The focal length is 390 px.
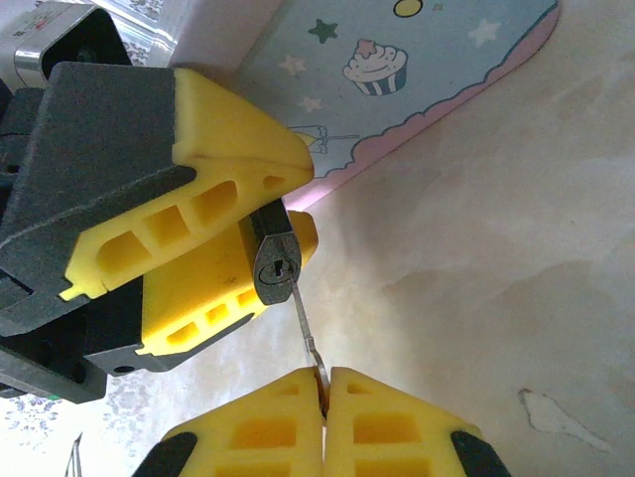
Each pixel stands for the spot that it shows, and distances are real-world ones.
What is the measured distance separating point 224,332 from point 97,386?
0.042 metres

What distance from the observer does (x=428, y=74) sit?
103mm

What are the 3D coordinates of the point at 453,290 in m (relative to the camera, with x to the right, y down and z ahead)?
(0.035, 0.012, 0.101)

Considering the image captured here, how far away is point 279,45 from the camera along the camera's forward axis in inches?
3.69

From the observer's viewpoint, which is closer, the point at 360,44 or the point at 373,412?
the point at 373,412

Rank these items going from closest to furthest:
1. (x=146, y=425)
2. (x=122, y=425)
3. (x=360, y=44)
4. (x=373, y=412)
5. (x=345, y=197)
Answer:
(x=373, y=412) → (x=360, y=44) → (x=345, y=197) → (x=146, y=425) → (x=122, y=425)

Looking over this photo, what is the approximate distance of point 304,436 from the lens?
6.3cm

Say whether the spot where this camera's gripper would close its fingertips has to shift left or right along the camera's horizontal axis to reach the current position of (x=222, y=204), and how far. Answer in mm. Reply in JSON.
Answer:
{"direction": "left", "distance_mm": 22}

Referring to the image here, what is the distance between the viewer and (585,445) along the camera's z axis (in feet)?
0.228

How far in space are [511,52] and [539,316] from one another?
65mm

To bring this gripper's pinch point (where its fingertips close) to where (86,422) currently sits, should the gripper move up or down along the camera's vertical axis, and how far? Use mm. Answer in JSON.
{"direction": "down", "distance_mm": 233}

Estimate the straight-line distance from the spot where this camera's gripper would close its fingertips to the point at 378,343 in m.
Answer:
0.032

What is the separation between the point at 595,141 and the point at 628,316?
0.120 feet

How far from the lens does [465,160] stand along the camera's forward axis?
0.357ft

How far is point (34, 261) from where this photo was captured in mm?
73

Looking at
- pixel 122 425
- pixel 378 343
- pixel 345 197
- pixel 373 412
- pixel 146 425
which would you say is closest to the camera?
pixel 373 412

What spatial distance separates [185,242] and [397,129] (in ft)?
0.249

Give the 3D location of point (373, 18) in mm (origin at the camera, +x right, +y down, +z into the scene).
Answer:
(13, -50, 87)

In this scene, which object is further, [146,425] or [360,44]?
[146,425]

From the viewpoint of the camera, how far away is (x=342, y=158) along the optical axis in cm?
14.0

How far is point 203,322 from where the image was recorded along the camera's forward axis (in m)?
0.117

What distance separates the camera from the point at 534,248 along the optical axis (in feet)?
0.283

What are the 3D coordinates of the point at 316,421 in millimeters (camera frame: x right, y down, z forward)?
(0, 31, 67)

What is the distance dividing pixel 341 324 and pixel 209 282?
5.0 centimetres

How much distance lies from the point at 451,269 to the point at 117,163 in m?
0.083

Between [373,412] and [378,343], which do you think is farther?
[378,343]

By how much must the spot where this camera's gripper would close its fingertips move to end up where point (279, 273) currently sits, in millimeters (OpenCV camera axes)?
(-12, -26, 21)
